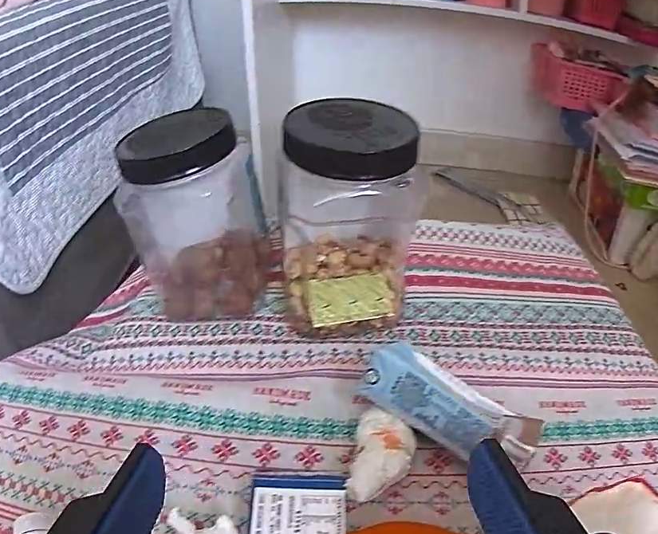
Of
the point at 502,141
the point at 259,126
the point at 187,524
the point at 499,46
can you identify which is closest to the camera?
the point at 187,524

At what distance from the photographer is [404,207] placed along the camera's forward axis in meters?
0.321

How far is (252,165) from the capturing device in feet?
1.248

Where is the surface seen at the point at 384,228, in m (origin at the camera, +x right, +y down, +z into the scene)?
(0.037, -0.026, 0.325)

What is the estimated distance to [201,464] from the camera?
0.968 feet

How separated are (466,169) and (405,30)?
1.262 feet

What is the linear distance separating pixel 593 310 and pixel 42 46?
0.687 metres

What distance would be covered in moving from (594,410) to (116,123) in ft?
2.407

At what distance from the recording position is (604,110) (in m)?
0.849

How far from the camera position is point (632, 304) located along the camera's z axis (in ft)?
2.682

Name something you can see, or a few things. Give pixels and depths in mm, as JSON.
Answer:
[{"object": "jar lids", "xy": [351, 137], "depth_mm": 302}, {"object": "cloth", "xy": [486, 308], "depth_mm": 413}]

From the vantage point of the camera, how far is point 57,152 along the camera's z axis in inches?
22.35

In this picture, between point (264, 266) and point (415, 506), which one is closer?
point (415, 506)

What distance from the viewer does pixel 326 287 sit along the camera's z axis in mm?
386

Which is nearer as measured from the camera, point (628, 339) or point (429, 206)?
point (628, 339)

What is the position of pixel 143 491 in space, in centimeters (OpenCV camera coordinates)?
(-4.0, 4.8, 9.3)

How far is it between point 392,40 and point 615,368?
946 millimetres

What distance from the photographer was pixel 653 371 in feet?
1.168
